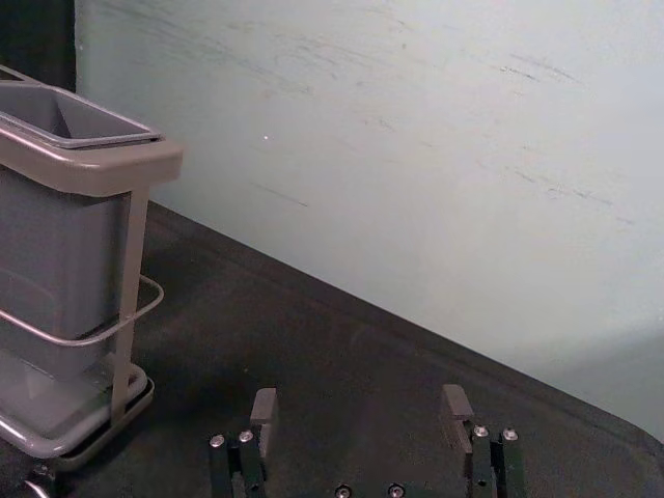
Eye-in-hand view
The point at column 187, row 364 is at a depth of 0.281 metres.
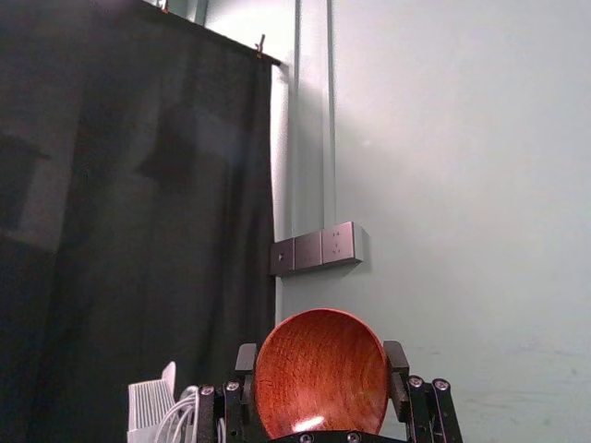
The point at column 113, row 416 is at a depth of 0.723 metres.
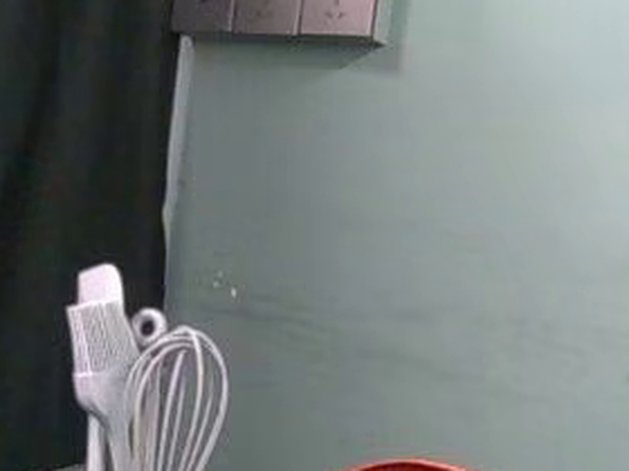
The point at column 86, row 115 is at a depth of 1.002 metres.
